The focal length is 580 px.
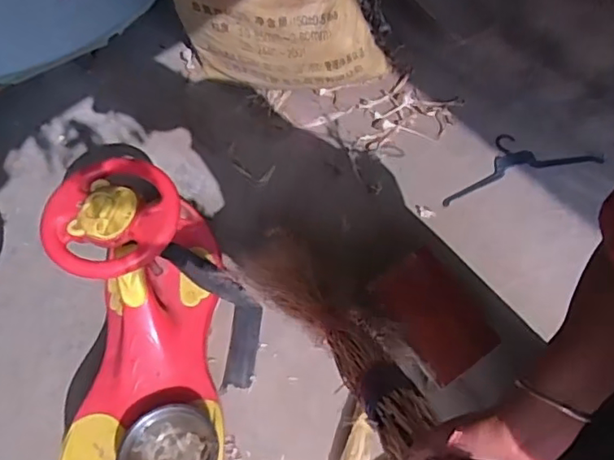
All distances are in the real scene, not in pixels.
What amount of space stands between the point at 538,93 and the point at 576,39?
0.586 feet

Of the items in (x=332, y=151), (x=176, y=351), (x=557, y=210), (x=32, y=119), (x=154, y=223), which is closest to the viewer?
(x=154, y=223)

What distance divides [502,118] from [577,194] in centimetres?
30.4

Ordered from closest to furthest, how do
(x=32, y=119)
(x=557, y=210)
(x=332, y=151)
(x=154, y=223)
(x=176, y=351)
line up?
1. (x=154, y=223)
2. (x=176, y=351)
3. (x=557, y=210)
4. (x=332, y=151)
5. (x=32, y=119)

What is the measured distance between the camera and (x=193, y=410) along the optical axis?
109.4 centimetres

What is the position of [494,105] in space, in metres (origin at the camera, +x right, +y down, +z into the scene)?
(0.542, -0.361, 1.614)

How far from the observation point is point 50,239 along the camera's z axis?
108.4cm

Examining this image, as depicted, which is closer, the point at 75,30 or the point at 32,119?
the point at 75,30

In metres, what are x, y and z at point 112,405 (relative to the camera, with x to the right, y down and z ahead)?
(-0.359, 0.329, 1.157)

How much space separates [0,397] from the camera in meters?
1.408

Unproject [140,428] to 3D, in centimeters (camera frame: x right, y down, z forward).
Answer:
(-28.7, 34.8, 107.3)

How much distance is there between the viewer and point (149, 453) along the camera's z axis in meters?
1.062

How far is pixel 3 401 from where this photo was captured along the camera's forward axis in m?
1.406

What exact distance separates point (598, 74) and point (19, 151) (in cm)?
163.4

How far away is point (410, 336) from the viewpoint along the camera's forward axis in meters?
1.136

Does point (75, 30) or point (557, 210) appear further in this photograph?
point (75, 30)

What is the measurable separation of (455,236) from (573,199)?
34.1cm

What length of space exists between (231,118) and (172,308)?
25.43 inches

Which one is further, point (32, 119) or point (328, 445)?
point (32, 119)

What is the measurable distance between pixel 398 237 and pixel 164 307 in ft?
1.967

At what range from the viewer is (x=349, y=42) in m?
1.585

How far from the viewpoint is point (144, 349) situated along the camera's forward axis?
1165 millimetres
